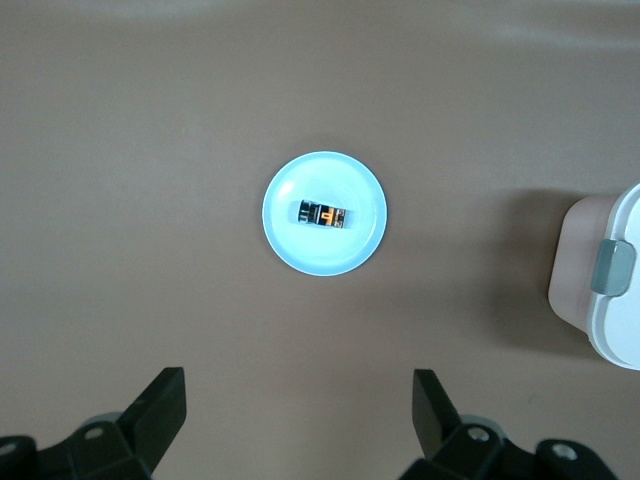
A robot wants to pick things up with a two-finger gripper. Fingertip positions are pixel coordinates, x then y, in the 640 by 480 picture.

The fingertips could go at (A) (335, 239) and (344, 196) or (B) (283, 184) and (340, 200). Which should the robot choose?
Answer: A

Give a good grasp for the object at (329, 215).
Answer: [[318, 230], [324, 198]]

